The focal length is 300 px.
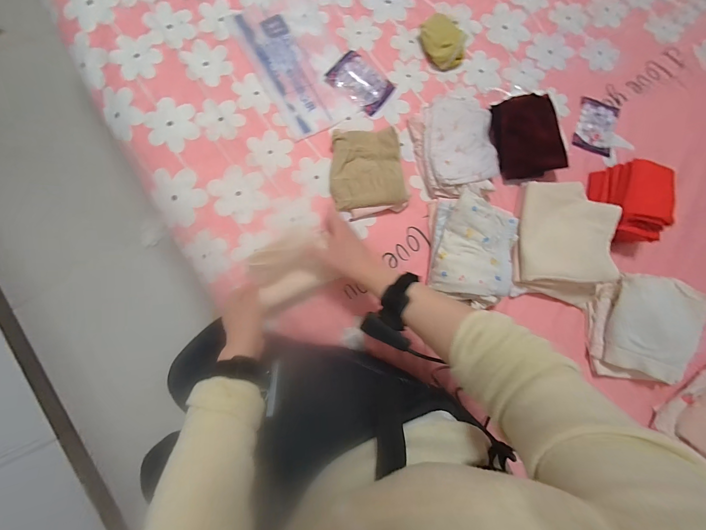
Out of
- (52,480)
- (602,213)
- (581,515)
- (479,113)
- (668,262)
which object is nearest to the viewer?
(581,515)

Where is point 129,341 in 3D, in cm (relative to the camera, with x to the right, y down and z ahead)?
(-73.2, 25.2, 98.8)

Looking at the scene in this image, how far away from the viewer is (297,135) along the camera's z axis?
53.0 cm

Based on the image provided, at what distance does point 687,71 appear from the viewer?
0.597 metres

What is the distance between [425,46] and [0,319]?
131.6cm

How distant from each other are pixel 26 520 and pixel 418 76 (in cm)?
126.1

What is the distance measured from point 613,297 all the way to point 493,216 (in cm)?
24.9

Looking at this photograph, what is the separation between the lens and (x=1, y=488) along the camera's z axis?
24.94 inches

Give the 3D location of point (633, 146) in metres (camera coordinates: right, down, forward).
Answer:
(0.558, -0.235, 0.600)

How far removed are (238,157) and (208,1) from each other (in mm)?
299

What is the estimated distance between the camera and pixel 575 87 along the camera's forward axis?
0.591 metres

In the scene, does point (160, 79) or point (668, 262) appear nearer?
point (160, 79)

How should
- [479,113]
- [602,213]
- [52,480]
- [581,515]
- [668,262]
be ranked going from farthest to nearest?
1. [52,480]
2. [668,262]
3. [479,113]
4. [602,213]
5. [581,515]

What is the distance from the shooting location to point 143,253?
973mm

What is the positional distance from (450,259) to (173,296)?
96.8cm

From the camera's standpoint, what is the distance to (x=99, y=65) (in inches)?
21.09

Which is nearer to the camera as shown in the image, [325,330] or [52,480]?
[325,330]

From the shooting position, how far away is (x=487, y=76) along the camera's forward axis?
579mm

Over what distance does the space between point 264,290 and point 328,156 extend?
0.261 metres

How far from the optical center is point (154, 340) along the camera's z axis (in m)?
1.017

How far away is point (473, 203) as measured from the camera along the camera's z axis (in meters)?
0.470

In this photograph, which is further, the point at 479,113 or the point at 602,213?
the point at 479,113

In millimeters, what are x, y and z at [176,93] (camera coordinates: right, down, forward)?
(-307, -298, 522)
